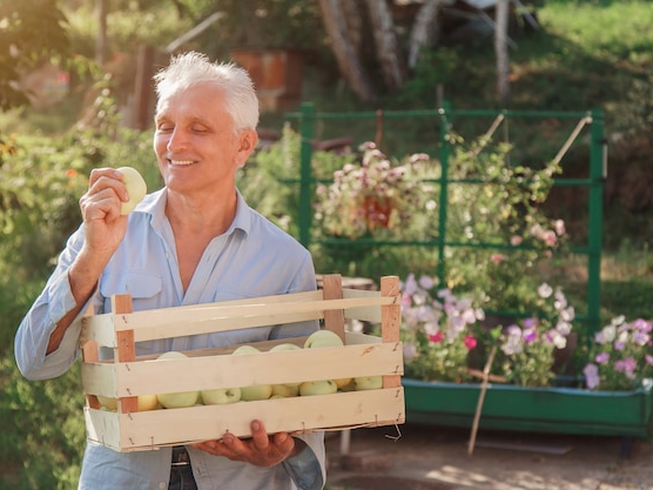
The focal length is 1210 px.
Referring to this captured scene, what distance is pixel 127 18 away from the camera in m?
23.2

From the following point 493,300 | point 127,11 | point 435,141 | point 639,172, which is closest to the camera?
point 493,300

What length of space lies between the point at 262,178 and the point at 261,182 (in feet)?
0.53

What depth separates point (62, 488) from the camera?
4.87 m

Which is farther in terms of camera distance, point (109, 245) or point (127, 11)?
point (127, 11)

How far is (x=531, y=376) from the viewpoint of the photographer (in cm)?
593

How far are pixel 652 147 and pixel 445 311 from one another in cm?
560

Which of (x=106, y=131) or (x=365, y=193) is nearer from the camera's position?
(x=365, y=193)

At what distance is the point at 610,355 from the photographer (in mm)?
6048

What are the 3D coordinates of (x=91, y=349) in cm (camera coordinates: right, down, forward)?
(-47, 21, 241)

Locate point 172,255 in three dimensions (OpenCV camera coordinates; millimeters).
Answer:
(-321, 22, 2508)

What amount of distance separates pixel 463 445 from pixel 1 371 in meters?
2.73

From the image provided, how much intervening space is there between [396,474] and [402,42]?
1374 cm

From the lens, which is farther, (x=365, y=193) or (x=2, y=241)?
(x=2, y=241)

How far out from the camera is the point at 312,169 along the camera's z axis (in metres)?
9.27

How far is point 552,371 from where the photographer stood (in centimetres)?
642

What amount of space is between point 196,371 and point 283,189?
7075 mm

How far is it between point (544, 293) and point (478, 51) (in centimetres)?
1286

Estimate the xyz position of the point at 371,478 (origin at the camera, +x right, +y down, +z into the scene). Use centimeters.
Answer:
(21, 106, 549)

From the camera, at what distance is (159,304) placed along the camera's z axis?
97.6 inches

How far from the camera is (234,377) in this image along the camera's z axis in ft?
7.42

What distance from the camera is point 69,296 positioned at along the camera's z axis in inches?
89.9

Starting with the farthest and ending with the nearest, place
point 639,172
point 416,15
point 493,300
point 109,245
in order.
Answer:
point 416,15
point 639,172
point 493,300
point 109,245
